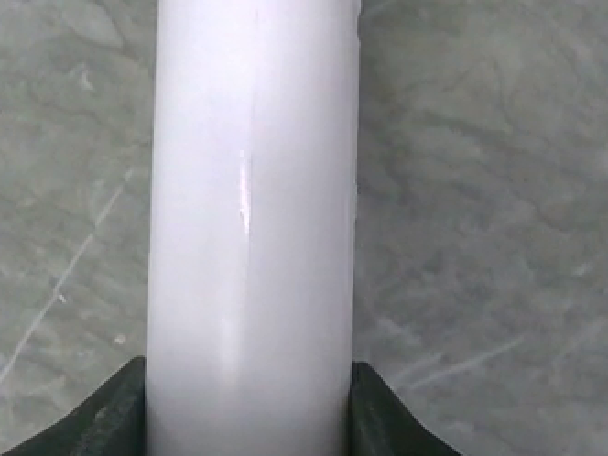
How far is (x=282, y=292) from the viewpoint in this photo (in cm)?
11.7

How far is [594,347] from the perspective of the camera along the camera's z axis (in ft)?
0.698

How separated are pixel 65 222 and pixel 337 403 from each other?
97 millimetres

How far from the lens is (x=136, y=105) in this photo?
184mm

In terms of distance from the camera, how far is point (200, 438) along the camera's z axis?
0.113 meters

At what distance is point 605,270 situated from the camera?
20.7 cm

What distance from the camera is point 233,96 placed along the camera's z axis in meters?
0.121

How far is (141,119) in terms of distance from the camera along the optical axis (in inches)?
7.27

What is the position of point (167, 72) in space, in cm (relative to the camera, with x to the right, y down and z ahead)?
(-2.2, -2.5, 13.0)

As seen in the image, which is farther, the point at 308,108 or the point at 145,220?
the point at 145,220

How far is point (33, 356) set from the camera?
0.647 ft

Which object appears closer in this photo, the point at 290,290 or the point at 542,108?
the point at 290,290

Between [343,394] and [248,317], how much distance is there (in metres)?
0.020

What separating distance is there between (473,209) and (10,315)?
11.8 cm

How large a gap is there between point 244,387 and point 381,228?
91 mm

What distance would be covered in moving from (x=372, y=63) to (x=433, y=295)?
60mm

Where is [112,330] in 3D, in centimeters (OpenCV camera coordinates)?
(-4.8, 2.6, 19.8)

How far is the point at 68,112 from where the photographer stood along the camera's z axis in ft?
0.599

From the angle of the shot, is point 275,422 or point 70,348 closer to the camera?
point 275,422

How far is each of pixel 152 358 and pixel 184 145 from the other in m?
0.033

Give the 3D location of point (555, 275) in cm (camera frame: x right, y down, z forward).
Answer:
(6.5, 1.2, 20.6)
